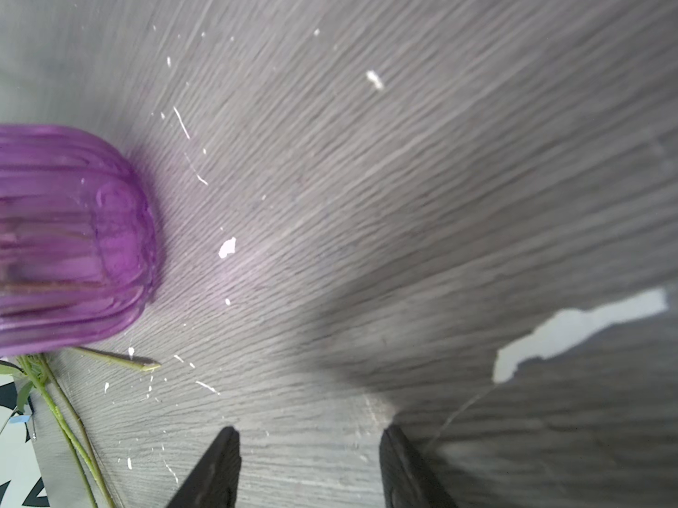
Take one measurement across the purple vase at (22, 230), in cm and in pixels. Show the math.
Real span ≈ 9.0 cm
Edge pixels: (22, 125), (22, 353)
Span in pixels = 353 - 125 = 228 px
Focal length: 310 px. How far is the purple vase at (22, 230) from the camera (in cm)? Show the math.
Distance = focal length × real span / span in pixels = 310 × 9.0 / 228 = 12.2 cm
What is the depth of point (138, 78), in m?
0.15
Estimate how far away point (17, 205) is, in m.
0.12
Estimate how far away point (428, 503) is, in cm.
6.3
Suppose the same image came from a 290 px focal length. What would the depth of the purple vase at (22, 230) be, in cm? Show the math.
Distance = focal length × real span / span in pixels = 290 × 9.0 / 228 = 11.4 cm
